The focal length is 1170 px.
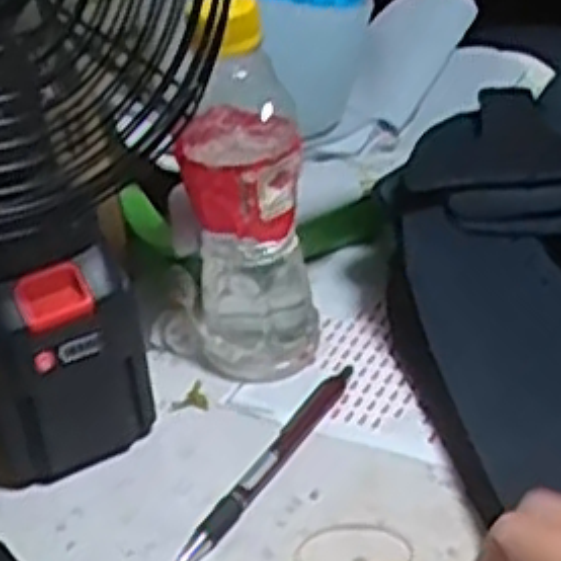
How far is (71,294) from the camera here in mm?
500

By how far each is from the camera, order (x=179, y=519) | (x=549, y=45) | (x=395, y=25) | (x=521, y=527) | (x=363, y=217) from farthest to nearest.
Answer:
(x=549, y=45)
(x=395, y=25)
(x=363, y=217)
(x=179, y=519)
(x=521, y=527)

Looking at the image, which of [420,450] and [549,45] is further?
[549,45]

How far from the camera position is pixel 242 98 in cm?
53.6

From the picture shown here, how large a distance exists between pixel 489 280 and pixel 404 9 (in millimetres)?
249

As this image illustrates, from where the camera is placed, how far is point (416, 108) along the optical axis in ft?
2.463

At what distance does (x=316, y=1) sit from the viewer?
0.719 m

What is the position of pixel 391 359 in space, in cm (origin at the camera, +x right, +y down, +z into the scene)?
(5.6, 4.0, 59.3)

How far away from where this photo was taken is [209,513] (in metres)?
0.510

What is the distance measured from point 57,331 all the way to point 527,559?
8.58 inches

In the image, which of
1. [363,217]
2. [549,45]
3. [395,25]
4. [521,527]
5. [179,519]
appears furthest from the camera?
[549,45]

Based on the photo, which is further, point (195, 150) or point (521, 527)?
point (195, 150)

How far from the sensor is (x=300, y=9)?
699mm

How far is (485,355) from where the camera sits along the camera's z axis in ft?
1.746

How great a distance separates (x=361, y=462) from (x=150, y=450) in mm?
100

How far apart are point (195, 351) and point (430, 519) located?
0.547 feet

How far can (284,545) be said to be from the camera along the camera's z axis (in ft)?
1.617

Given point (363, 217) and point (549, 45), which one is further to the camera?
point (549, 45)

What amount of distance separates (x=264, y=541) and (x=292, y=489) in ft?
0.107

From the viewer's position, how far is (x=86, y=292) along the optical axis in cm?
50.1

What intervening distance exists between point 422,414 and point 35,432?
0.181 metres

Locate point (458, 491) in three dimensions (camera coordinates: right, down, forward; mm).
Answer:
(78, 92, 510)

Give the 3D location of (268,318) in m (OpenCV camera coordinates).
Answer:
(-0.006, 0.019, 0.577)
